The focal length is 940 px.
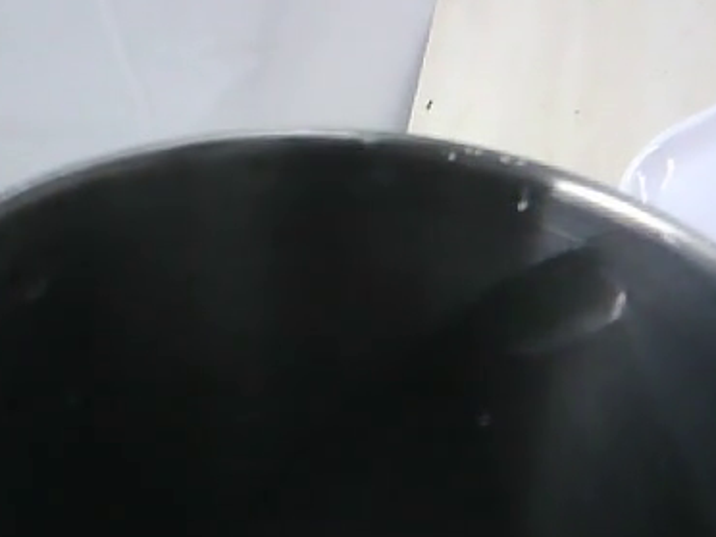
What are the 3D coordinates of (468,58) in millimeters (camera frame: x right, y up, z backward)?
(79, 149, -675)

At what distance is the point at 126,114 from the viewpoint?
55.9 centimetres

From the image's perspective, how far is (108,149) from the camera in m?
0.543

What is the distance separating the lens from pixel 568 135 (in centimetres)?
52.5

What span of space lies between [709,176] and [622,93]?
0.336ft

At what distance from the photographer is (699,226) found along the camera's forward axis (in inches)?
15.93

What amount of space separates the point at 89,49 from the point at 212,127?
0.288ft

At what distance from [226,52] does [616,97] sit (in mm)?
262

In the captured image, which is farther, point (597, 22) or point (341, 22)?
point (341, 22)

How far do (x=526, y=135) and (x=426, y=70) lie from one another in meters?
0.189

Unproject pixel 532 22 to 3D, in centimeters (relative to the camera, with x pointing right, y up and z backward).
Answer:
(11.4, 16.1, -62.4)

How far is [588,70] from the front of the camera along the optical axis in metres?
0.541

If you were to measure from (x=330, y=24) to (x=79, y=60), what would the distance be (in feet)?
0.713

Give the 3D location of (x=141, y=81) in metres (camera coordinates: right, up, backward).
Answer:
(-0.132, 0.114, -0.574)

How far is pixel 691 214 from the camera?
413mm

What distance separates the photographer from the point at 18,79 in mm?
520

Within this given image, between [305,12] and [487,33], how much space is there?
134 mm

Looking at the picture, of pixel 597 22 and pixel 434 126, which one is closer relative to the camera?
pixel 597 22

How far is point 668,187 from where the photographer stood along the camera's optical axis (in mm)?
432

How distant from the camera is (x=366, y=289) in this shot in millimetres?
132
